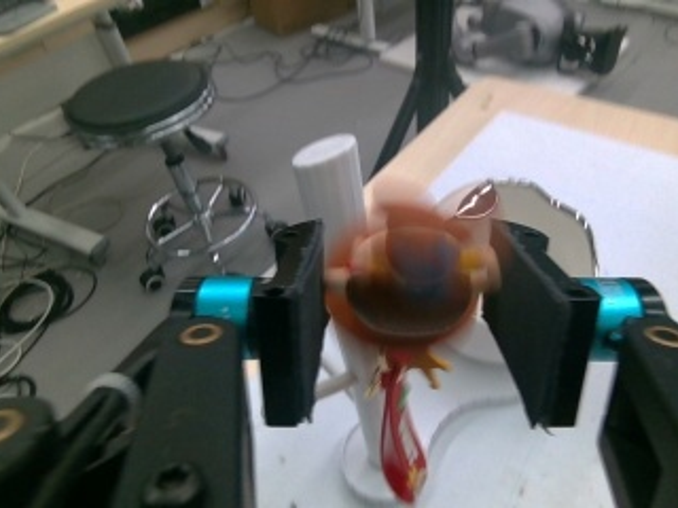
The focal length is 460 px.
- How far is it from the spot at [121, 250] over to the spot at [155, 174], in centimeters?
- Estimated: 36.7 cm.
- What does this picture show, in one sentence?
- A black robotic gripper has a blurry orange-brown object between its jaws, near a white post on a table in a room with a wheeled stool and cables on the floor.
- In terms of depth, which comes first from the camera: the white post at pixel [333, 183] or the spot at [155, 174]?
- It's the white post at pixel [333, 183].
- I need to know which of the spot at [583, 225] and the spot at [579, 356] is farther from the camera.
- The farther one is the spot at [583, 225].
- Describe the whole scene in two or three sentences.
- A black gripper with teal parts is in the foreground above a table with a white surface, with a blurry orange-brown object between its jaws and a red item hanging below. A white post and a round object with a shiny, ornate rim are on the table. Behind them are a black-topped stool on wheels, a dark stand and cables on a grey floor.
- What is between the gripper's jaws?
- A blurry orange-brown object
